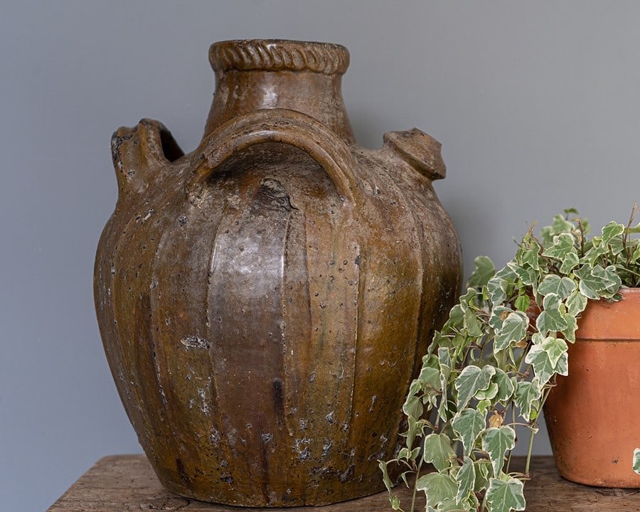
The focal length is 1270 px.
Relative to the camera, the brown glazed jug at pixel (x=272, y=286) sits at a depth of 93.1 centimetres.
From the image, the width of the brown glazed jug at pixel (x=272, y=286) is estimated at 27.0 centimetres.
The image puts the small spout lug at a depth of 104.0 centimetres.
